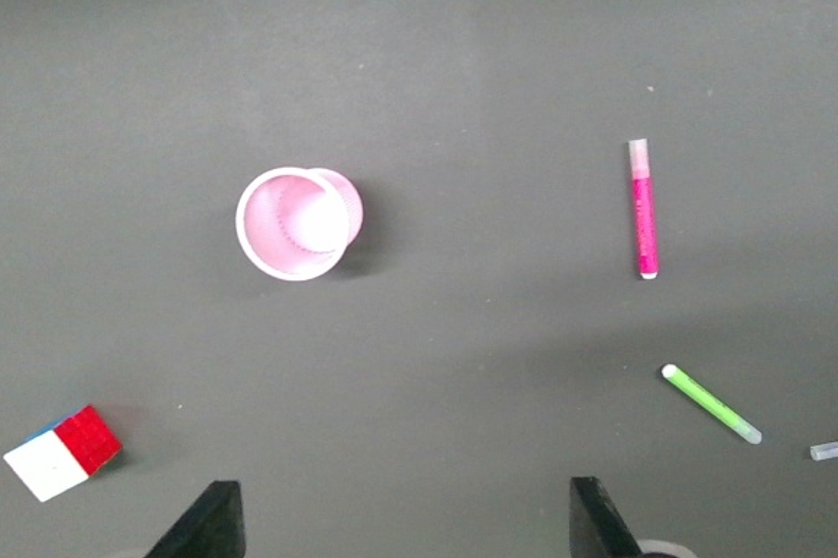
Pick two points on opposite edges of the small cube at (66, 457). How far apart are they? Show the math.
Physical size ≈ 6.2 cm
Edge pixels: (46, 428), (83, 480)
Size in the image = √((83 - 46)² + (480 - 428)²) = 64 px
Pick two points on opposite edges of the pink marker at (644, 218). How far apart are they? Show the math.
Physical size ≈ 13.0 cm
Edge pixels: (638, 141), (650, 277)
Size in the image = √((650 - 638)² + (277 - 141)²) = 137 px
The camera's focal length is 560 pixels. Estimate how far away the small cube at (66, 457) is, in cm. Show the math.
Depth = focal length · physical size / size in the image = 560 · 6.2 / 64 = 54.2 cm
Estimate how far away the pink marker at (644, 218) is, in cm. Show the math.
Depth = focal length · physical size / size in the image = 560 · 13.0 / 137 = 53.1 cm
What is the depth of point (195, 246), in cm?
55.1
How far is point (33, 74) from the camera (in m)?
0.511
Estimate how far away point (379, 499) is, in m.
0.622
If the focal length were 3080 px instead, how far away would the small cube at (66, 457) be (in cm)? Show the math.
Depth = focal length · physical size / size in the image = 3080 · 6.2 / 64 = 298.4 cm
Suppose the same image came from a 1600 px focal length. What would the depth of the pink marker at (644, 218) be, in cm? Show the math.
Depth = focal length · physical size / size in the image = 1600 · 13.0 / 137 = 151.8 cm
